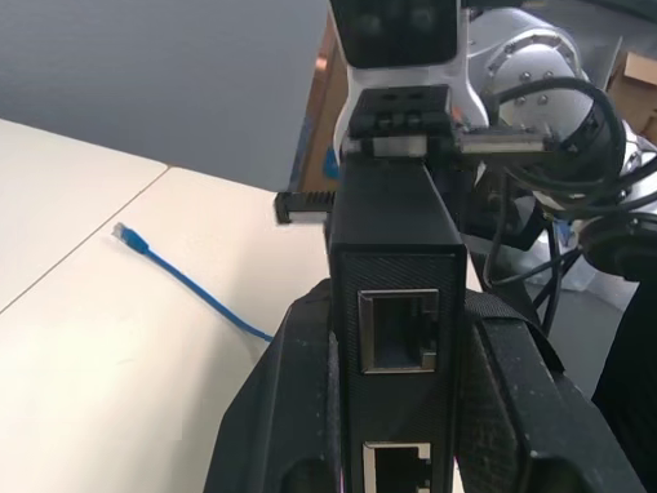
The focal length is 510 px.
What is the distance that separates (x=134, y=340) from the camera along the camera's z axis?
1.134ft

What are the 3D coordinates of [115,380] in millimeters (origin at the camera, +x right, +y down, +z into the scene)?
(-130, 82, 312)

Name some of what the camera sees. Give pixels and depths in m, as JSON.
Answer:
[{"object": "box", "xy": [399, 333], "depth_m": 0.078}]

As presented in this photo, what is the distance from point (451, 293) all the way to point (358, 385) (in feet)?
0.07

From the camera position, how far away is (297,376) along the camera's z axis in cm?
6.8

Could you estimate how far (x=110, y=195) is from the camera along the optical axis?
51.0 cm

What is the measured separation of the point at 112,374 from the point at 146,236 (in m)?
0.17

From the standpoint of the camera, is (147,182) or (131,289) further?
(147,182)

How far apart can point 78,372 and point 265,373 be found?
28.3cm

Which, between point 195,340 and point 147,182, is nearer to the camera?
point 195,340

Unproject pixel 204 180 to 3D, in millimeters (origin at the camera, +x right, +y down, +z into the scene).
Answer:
(-143, -77, 598)

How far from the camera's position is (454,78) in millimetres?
172

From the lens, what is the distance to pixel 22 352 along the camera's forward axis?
1.021 feet

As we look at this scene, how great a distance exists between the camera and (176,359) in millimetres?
340

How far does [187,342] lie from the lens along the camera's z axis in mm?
357

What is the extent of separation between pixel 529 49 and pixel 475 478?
240mm

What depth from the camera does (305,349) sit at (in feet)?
0.24

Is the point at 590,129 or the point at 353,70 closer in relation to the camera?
the point at 353,70
